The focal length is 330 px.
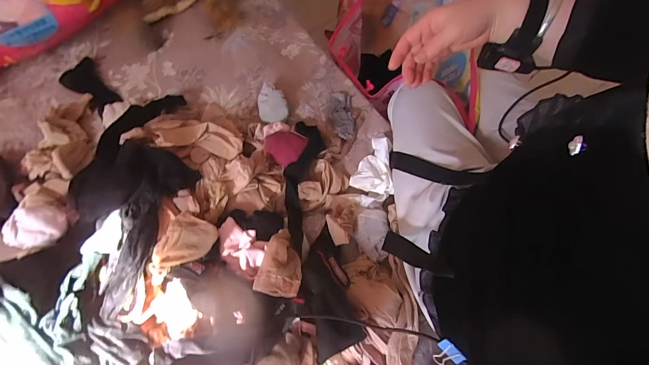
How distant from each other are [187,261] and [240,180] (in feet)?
0.490

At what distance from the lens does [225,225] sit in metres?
0.509

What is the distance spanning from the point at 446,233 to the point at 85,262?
0.506 m

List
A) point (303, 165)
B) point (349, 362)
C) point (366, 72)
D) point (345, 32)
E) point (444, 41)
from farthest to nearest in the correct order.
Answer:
point (366, 72) > point (345, 32) > point (303, 165) > point (349, 362) > point (444, 41)

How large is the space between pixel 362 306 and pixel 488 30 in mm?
409

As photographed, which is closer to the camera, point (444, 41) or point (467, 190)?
point (444, 41)

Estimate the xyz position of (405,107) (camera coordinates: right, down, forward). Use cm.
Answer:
(15.2, -14.1, 61.9)

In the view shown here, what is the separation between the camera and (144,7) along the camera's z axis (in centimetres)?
70.9

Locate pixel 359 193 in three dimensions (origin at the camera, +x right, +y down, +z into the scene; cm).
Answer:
(6.5, 2.0, 60.9)

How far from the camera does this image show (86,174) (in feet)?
1.687

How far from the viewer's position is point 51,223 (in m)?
0.492

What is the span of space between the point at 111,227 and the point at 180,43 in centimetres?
42.6

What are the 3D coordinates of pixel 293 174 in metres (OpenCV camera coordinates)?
(-0.056, -0.016, 0.603)

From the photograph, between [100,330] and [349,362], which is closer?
[100,330]

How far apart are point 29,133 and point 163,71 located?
0.928 feet

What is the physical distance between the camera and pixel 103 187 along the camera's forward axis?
0.482m

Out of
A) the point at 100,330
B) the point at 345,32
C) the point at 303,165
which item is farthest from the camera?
the point at 345,32

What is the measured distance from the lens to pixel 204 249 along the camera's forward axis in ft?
1.537

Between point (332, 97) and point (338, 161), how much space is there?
14.8cm

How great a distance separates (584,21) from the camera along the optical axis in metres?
0.372

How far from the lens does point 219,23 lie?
702 millimetres

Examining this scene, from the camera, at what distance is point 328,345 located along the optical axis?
0.469 metres
